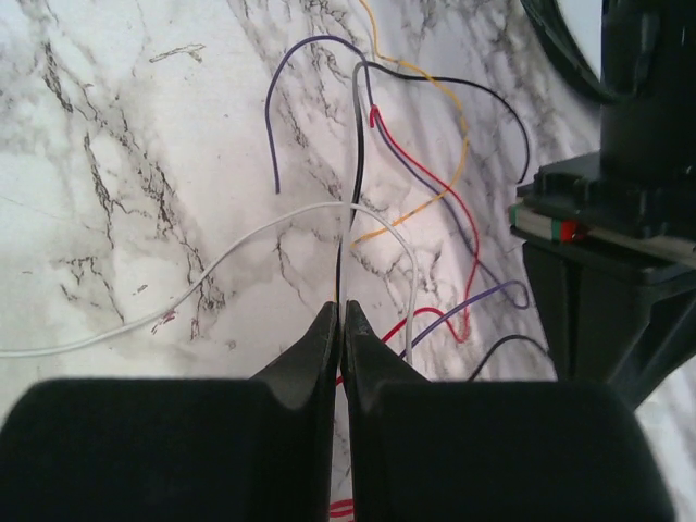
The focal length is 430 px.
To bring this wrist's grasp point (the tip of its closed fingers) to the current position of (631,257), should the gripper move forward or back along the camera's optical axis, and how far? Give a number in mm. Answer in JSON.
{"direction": "back", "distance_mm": 30}

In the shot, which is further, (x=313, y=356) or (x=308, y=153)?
(x=308, y=153)

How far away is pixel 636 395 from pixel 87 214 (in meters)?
0.214

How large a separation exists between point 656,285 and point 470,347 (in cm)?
13.4

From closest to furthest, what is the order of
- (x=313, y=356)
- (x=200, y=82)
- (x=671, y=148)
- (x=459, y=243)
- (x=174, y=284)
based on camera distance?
(x=313, y=356) → (x=671, y=148) → (x=174, y=284) → (x=200, y=82) → (x=459, y=243)

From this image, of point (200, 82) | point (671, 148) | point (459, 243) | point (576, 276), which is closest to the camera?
point (671, 148)

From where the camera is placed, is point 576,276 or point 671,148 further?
point 576,276

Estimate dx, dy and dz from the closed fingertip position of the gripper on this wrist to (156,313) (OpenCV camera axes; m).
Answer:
(-0.068, 0.001, 0.013)

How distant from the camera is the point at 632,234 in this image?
11.6 cm

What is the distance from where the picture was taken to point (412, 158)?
257 millimetres

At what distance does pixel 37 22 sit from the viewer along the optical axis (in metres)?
0.168

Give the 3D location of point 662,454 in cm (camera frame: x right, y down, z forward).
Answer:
(22.9, 14.0, 31.0)

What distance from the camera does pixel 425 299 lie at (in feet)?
0.764

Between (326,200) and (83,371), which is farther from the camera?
(326,200)

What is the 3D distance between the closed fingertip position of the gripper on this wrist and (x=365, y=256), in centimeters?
7.5

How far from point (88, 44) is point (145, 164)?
0.056 metres

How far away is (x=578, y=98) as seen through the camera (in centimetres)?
39.1

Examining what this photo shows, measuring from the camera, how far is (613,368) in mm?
133

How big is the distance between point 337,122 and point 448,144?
83mm

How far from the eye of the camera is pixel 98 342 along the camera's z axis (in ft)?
0.493

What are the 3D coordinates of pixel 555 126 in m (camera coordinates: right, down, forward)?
(0.172, -0.115, 0.356)

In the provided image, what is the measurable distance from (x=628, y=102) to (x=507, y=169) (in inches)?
7.12

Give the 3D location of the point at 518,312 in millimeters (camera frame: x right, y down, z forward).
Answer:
(106, 31, 269)

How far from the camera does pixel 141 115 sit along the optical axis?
179mm

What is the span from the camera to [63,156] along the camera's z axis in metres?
0.160

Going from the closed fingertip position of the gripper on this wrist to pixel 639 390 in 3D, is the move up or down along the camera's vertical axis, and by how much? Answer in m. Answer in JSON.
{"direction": "down", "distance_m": 0.028}

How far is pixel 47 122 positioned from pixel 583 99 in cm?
42.0
